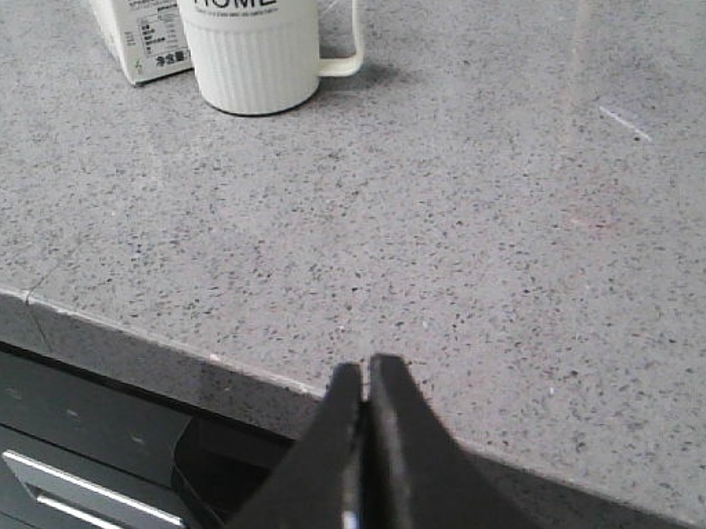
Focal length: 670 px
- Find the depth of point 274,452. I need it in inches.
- 12 in
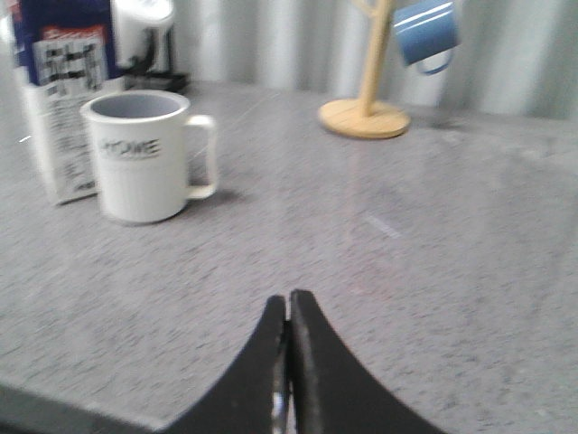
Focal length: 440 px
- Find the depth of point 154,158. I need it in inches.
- 14 in
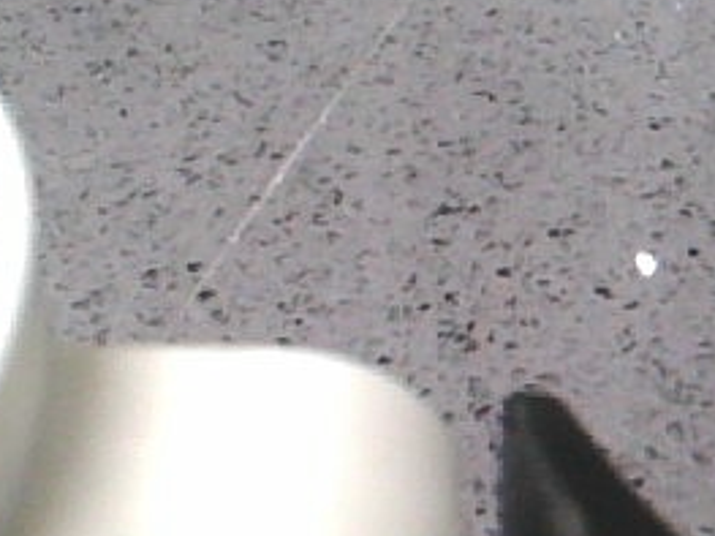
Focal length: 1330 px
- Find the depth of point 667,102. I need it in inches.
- 9 in
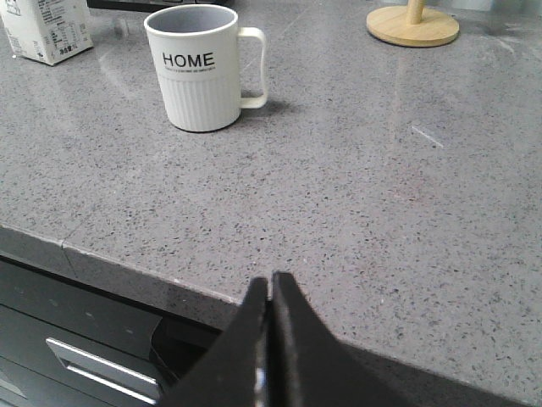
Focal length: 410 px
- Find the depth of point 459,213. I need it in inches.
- 12 in
